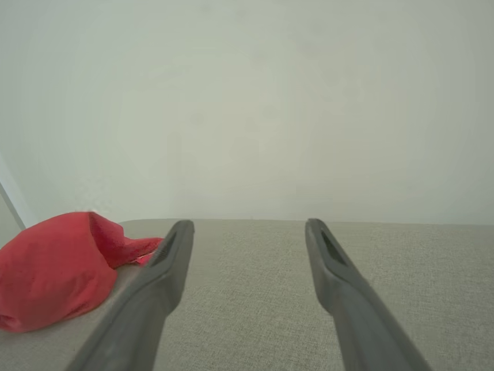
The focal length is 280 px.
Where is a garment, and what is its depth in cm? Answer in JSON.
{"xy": [40, 273], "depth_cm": 26.6}
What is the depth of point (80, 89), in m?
0.654
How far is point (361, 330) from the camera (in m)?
0.068
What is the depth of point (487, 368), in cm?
15.8
